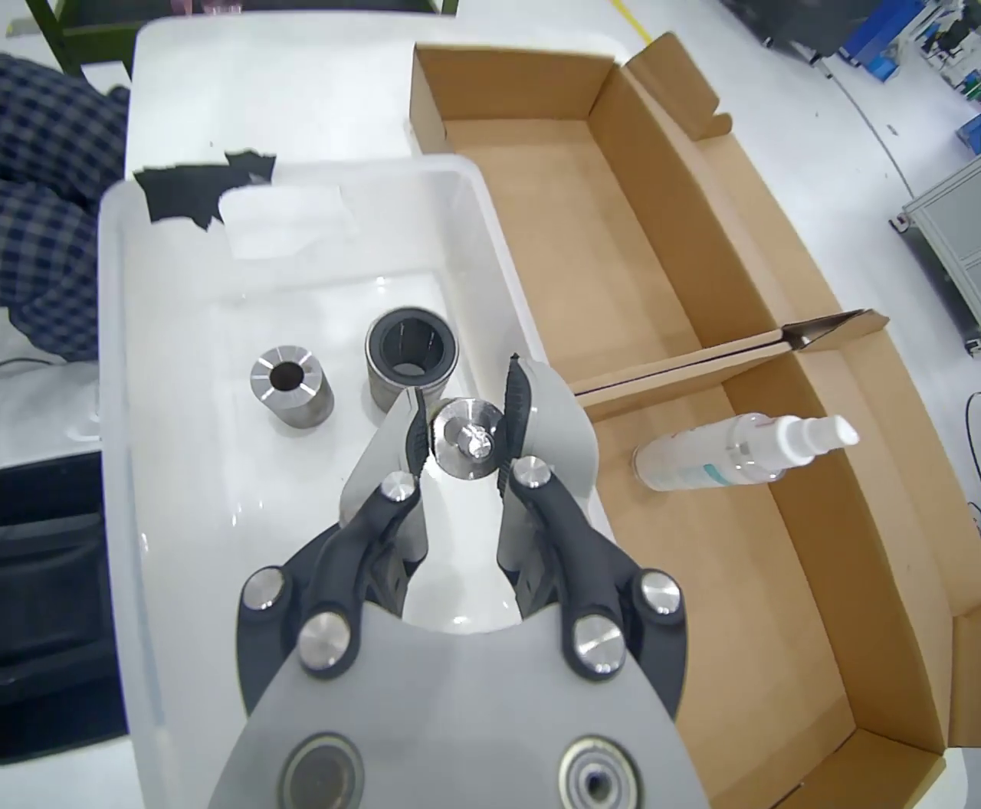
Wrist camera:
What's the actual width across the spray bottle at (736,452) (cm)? 4.0 cm
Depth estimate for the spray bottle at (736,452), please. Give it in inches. 7.7 in
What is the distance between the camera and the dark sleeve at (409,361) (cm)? 24.1 cm
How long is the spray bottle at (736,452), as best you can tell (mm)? 139 mm
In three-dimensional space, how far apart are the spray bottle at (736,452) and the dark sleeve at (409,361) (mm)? 202 mm
